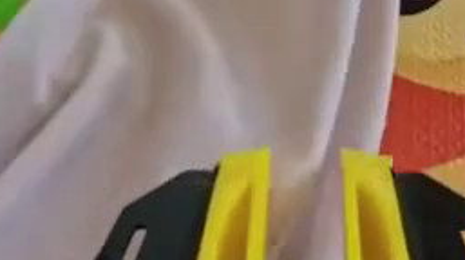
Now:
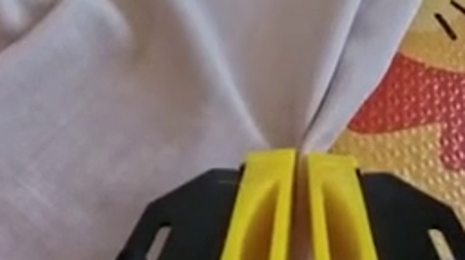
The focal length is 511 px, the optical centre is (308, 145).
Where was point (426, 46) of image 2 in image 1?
[456, 72]
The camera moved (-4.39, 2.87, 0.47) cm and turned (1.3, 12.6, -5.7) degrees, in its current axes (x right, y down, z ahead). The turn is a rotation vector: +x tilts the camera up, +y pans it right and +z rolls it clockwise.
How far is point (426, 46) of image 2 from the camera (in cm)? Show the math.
Match in image 1: (456, 72)
Lens distortion: too large to triangulate
Depth ~ 28.6 cm
